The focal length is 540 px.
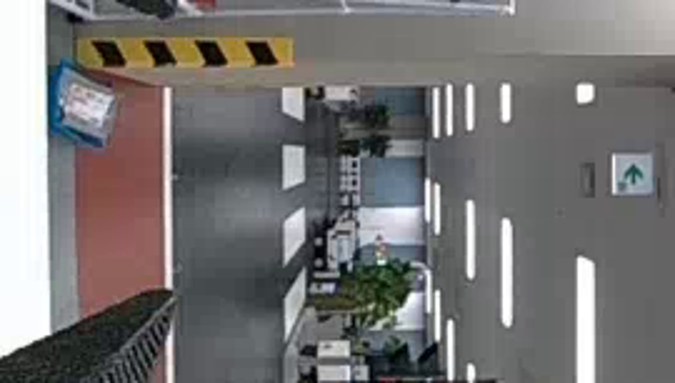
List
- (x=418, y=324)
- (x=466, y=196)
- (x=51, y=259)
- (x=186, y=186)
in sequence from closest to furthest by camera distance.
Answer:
(x=51, y=259), (x=186, y=186), (x=466, y=196), (x=418, y=324)

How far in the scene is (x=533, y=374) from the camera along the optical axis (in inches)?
209.90

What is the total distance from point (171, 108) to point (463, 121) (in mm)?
6699

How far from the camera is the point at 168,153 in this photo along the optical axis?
118.74 inches

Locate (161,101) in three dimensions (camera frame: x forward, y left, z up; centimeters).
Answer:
(292.2, 92.0, 47.8)

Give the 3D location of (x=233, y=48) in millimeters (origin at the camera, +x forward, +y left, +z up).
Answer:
(2020, 381, 530)

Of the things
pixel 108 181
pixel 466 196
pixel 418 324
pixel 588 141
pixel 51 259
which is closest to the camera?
pixel 51 259

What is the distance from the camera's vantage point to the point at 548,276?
189.83 inches

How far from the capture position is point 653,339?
2982mm

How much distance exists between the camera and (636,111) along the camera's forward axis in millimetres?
3091

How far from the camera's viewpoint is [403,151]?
11.094 metres

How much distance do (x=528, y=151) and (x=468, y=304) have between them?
379.6cm

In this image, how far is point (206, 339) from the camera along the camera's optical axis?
148.55 inches

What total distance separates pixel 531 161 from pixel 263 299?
300.7 centimetres

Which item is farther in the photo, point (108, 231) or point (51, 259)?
point (108, 231)

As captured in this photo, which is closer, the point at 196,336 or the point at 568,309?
the point at 196,336

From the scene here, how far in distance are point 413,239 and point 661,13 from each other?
9424 millimetres

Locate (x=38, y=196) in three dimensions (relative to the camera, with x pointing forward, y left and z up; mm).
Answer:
(507, 263, -3)

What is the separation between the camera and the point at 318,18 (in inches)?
77.63

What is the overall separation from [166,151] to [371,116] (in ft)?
27.567

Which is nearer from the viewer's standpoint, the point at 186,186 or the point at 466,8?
the point at 466,8

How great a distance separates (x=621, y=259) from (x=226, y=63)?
9.070ft

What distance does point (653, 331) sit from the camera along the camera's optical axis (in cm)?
297.9
